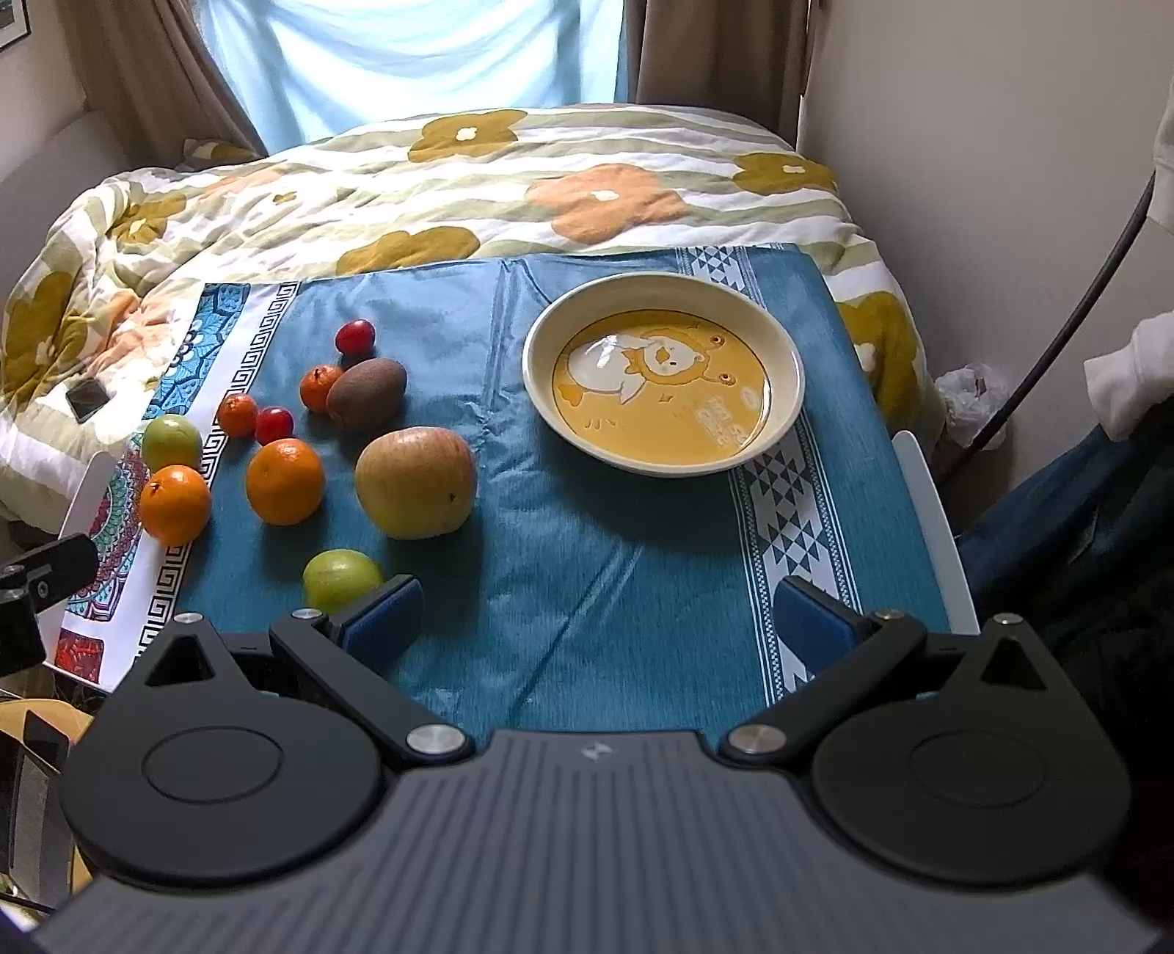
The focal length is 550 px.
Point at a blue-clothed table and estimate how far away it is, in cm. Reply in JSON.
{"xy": [588, 602], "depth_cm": 30.3}
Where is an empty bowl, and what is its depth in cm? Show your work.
Location: (540, 338)
Opposite edges: (522, 374), (803, 374)
Apparent size = 803 - 522 = 281 px
Actual size ≈ 19.7 cm
Distance from the camera = focal length * actual size / apparent size = 550 * 19.7 / 281 = 38.6 cm
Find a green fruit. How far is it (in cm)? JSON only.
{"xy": [342, 580], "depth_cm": 26.8}
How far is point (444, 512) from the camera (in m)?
0.297
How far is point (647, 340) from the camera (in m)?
0.425
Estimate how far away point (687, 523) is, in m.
0.335
